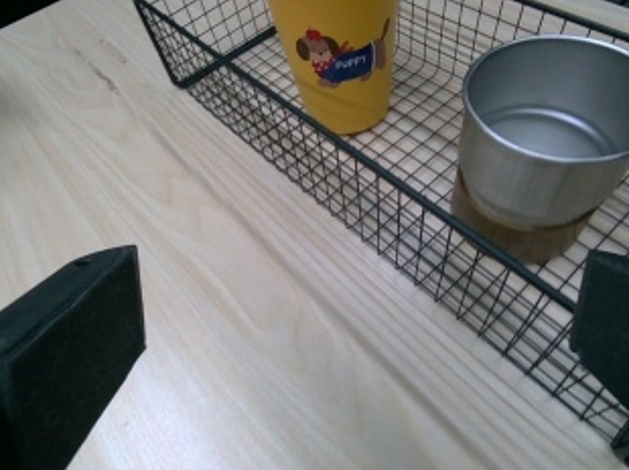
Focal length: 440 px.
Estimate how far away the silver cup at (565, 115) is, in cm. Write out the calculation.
True size ≈ 8.5 cm
Opposite edges: (565, 37), (565, 223)
Apparent size = 223 − 37 = 186 px
Distance = focal length × true size / apparent size = 440 × 8.5 / 186 = 20.1 cm
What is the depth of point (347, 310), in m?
0.232
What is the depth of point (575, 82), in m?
0.209
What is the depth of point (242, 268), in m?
0.255
